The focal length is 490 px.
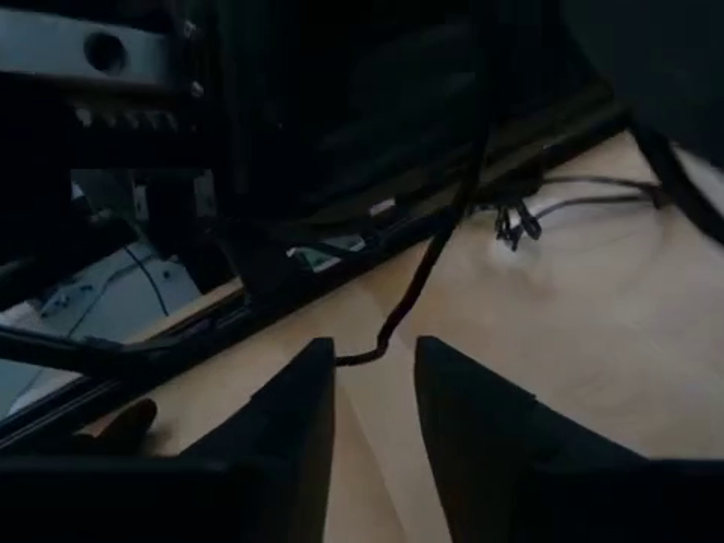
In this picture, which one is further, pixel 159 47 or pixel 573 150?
pixel 573 150

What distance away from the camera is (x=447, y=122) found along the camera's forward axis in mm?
81

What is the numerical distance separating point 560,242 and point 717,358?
13.8 centimetres

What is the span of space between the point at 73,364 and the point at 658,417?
39.2 centimetres

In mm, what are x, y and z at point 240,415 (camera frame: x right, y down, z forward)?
(-17, 20, 68)

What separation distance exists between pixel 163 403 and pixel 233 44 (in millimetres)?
340

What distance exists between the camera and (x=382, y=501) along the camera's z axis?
0.199 meters

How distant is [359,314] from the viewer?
352 mm

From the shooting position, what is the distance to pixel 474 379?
0.084 metres

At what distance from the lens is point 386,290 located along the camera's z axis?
1.203 ft

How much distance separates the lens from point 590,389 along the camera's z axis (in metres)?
0.205

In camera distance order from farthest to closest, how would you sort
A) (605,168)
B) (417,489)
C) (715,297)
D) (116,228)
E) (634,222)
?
(116,228)
(605,168)
(634,222)
(715,297)
(417,489)

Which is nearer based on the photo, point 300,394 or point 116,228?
point 300,394

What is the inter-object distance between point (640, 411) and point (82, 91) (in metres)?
0.202

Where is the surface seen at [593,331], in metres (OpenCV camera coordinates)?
(0.107, 0.028, 0.235)

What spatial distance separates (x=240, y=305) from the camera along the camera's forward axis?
42.0 centimetres

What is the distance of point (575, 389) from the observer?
20.8cm
